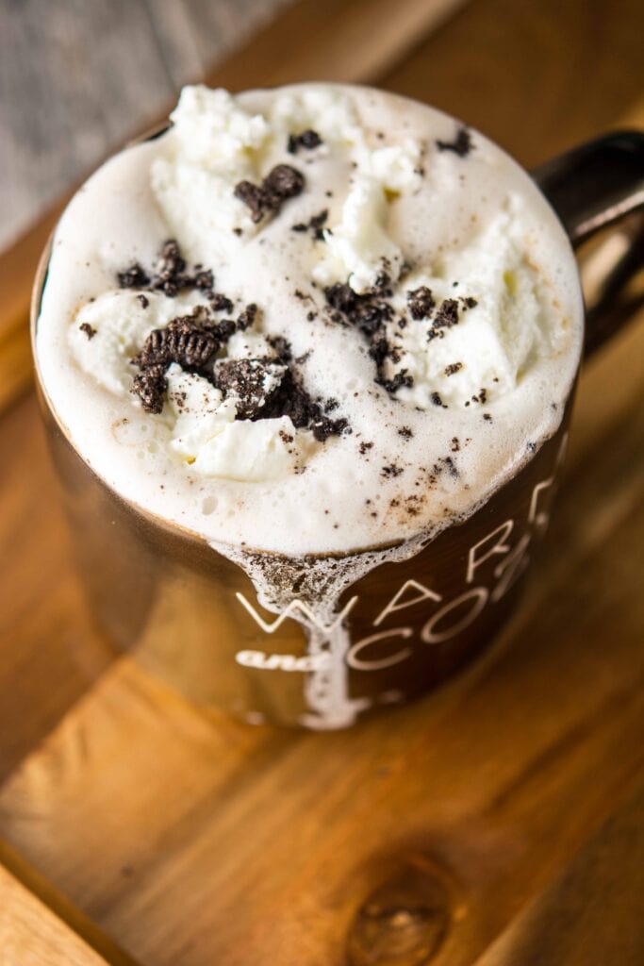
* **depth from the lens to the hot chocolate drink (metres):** 0.294
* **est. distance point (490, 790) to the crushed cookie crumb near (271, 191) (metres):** 0.119
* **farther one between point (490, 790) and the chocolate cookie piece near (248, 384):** point (490, 790)
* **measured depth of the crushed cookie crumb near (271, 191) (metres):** 0.305
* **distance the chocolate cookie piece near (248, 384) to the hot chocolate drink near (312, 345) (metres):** 0.014
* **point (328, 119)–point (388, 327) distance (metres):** 0.043
